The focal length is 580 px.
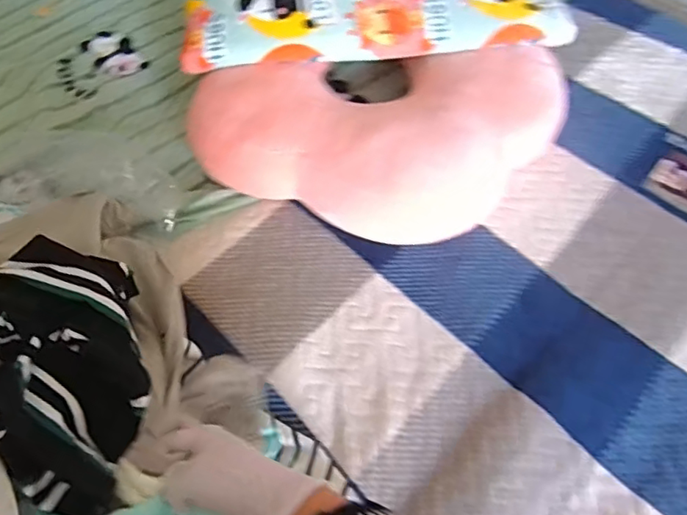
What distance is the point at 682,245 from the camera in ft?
2.511

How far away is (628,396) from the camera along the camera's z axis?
26.11 inches

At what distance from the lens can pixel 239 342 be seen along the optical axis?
2.163 feet

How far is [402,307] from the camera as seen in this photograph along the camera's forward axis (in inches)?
27.28

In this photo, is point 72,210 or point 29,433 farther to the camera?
point 72,210

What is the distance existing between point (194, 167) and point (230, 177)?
9.5 cm

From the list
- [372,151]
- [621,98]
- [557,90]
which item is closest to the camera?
[372,151]

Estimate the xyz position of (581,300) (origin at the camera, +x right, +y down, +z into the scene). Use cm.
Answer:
(26.8, 4.4, 71.3)

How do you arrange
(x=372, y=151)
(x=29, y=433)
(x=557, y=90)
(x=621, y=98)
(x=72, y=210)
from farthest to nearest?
(x=621, y=98)
(x=557, y=90)
(x=372, y=151)
(x=72, y=210)
(x=29, y=433)

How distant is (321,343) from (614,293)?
345mm

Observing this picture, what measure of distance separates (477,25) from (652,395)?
1.593ft

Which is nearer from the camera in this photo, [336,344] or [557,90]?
[336,344]

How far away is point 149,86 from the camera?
88.5cm

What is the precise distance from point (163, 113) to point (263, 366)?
43.7 centimetres

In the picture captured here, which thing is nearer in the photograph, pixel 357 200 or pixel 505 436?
pixel 505 436

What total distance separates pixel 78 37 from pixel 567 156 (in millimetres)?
816

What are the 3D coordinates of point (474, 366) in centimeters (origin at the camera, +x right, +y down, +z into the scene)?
(13.5, 11.2, 66.0)

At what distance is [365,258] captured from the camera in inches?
28.59

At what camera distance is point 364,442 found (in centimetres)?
61.4

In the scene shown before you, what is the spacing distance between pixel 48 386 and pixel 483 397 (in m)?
0.427

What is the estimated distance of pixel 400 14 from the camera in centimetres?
78.5

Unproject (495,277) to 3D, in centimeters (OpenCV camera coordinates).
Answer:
(17.4, 1.9, 71.4)

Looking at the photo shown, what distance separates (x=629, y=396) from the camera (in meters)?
0.664
